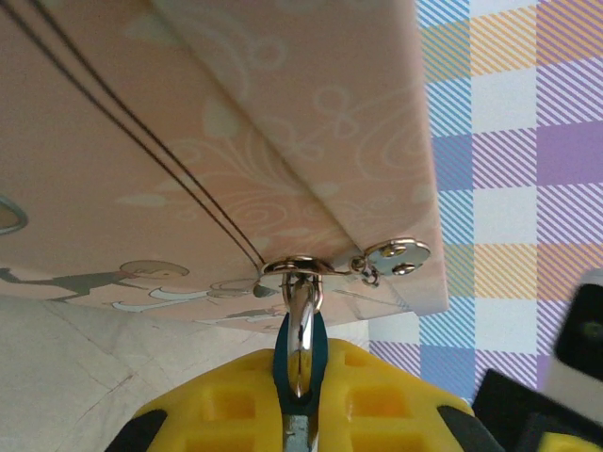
Prompt: distance the padlock at <299, 350> and the surface at <59, 320>
No need to be exact. Reply in plain English.
Response: I get 10cm.

Prompt: The surface at <571, 360> vs the padlock at <299, 350>, which is nearer the lens? Reply in plain English.
Response: The nearer one is the padlock at <299, 350>.

Prompt: Estimate the real-world distance between the surface at <530, 20> and the surface at <453, 355>. No need to be exact. Reply in plain English.
Response: Just about 53cm.

Prompt: what is distance of the surface at <43, 423> to the camera
No need to be exact. Reply in plain English.
Response: The surface at <43, 423> sits about 12cm away.

Prompt: From the camera, how far is the surface at <530, 20>? No need to be exact. Reply in plain English.
Response: The surface at <530, 20> sits about 54cm away.

Prompt: what is distance between the surface at <130, 365> and the surface at <105, 329>
No need to be exact. Reply in plain English.
Response: approx 2cm

Prompt: Now find how far the surface at <43, 423> is from the surface at <571, 360>. No need to be exact. Reply in plain English.
Response: It's about 21cm.

Prompt: How far from the camera would you say the surface at <130, 365> is? No need to be exact. Reply in plain English.
Response: 16cm.

